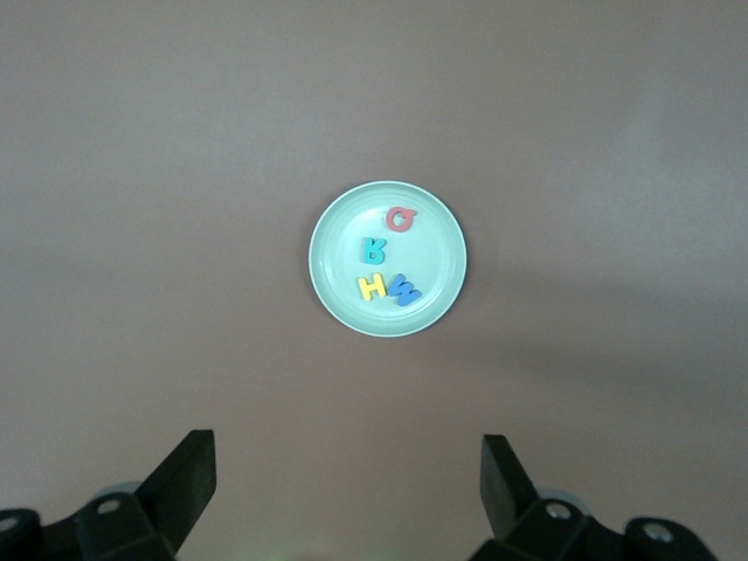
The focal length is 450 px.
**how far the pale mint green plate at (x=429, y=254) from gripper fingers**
About 17.5 in straight-line.

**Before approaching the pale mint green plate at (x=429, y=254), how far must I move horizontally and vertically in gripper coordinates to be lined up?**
Move the gripper 3.0 in right and 2.6 in up.

